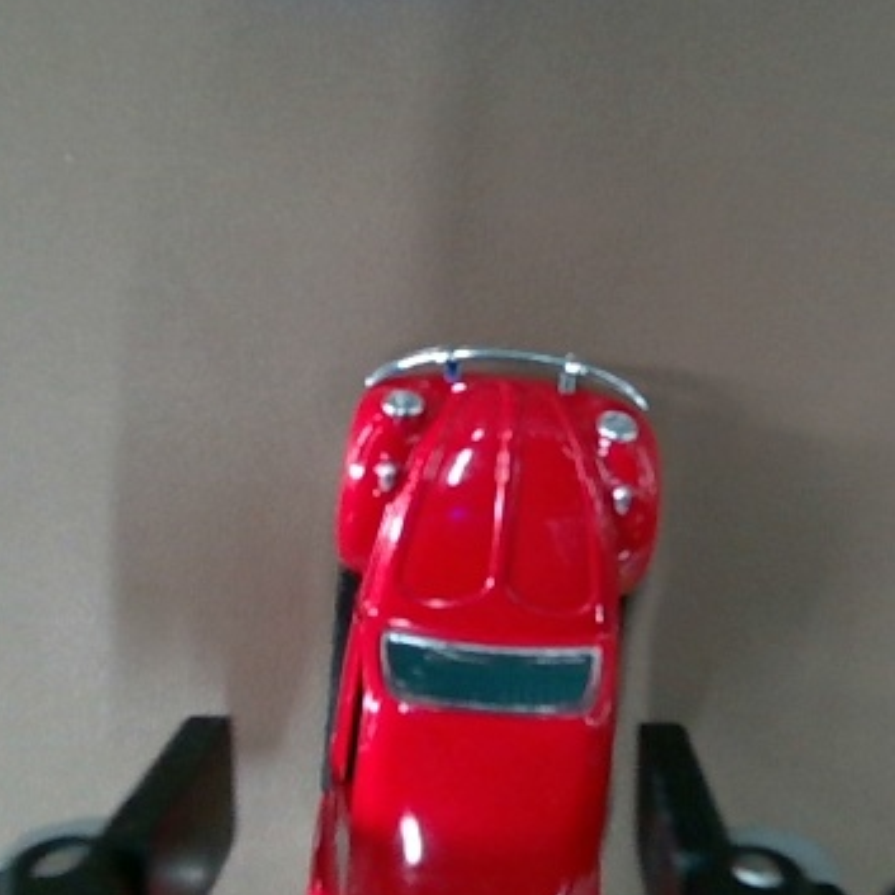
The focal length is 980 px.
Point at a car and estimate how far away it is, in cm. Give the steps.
Pixel: (498, 500)
Opposite edges: (332, 672), (615, 694)
Size in the image = √((615 − 332)² + (694 − 672)²) = 284 px
Physical size ≈ 3.8 cm
Depth = focal length × physical size / size in the image = 980 × 3.8 / 284 = 13.1 cm
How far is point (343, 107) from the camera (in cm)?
14.8
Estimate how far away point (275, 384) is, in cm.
15.3
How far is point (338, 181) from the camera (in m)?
0.149
